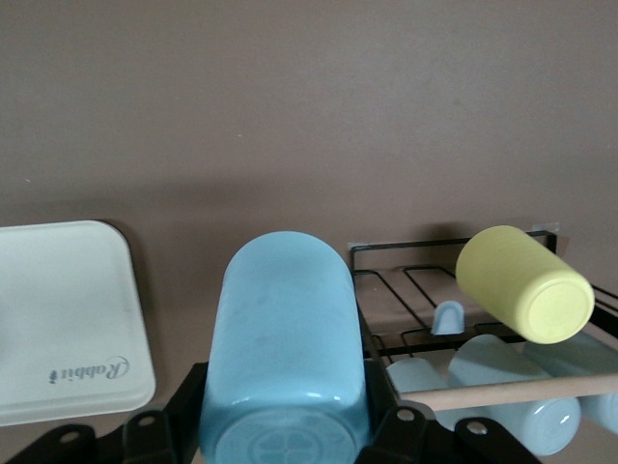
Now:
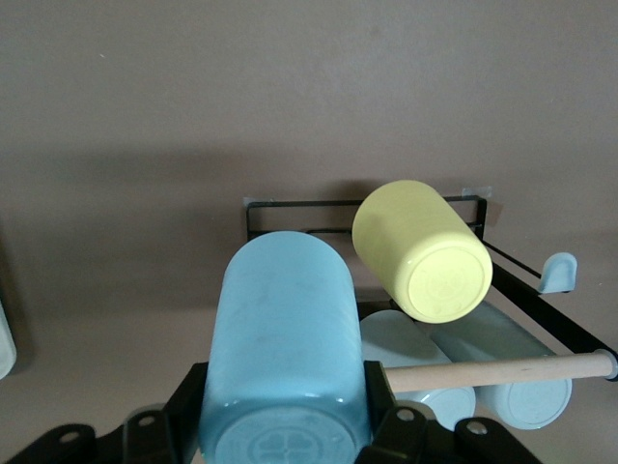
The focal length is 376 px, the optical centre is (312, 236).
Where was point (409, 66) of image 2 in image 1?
[486, 127]
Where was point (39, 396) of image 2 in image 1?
hidden
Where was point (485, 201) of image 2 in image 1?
[554, 236]
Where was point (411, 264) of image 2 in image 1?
[530, 296]
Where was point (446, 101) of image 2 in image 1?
[517, 154]
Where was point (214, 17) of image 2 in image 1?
[328, 100]
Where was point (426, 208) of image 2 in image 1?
[529, 250]
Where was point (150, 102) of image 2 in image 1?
[275, 169]
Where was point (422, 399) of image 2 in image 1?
[535, 410]
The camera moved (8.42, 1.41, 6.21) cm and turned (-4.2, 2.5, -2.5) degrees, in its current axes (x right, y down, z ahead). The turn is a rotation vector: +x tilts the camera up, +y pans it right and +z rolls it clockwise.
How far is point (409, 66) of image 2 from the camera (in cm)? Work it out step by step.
In image 1: (486, 127)
Lens distortion: small
Without the rotation = (486, 127) rotated by (4.2, -2.5, 2.5) degrees = (475, 106)
Parallax in x = 475 - 409 = 66 px
Pixels from centre = 475 - 312 = 163 px
Depth = (focal length * move right - pixels from centre * move ahead) / parallax = (376 * 8.42 - 163 * 6.21) / 66 = (3165.92 - 1012.23) / 66 = 2153.69 / 66 = 32.6 cm
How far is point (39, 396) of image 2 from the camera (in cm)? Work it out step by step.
In image 1: hidden, so can't triangulate
Depth ≈ 38.6 cm
